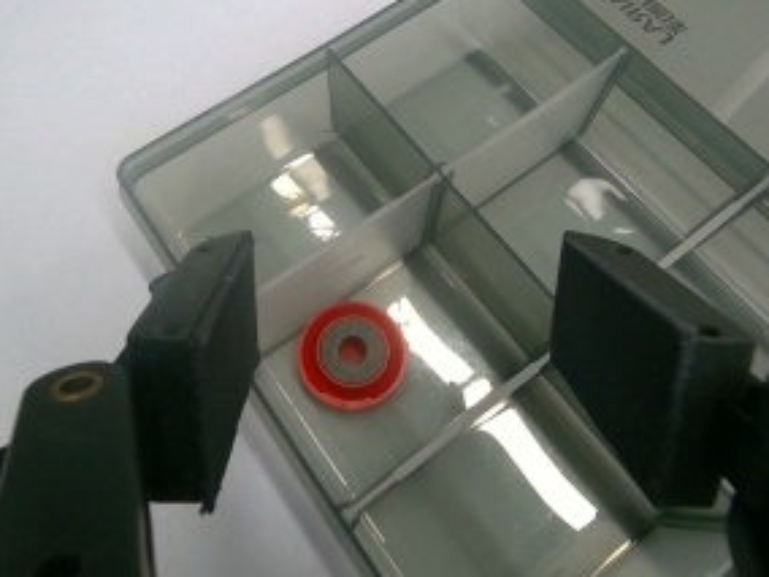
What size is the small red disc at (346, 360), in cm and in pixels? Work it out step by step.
Physical size ≈ 2.8 cm
Edge pixels: (314, 393), (389, 318)
Size in pixels = √((389 - 314)² + (393 - 318)²) = 106 px
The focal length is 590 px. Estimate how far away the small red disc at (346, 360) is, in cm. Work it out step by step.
Distance from the camera = focal length · physical size / size in pixels = 590 · 2.8 / 106 = 15.6 cm
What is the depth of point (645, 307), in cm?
7.7
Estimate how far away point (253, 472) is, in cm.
15.5
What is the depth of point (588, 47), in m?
0.170
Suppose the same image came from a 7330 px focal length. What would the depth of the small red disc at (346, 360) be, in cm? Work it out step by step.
Distance from the camera = focal length · physical size / size in pixels = 7330 · 2.8 / 106 = 193.6 cm
